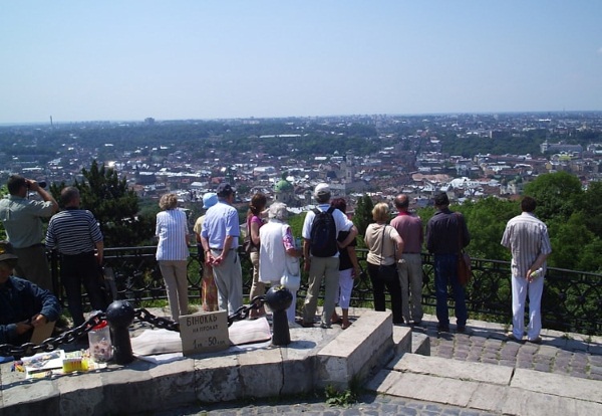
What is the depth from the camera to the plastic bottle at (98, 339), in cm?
444.1
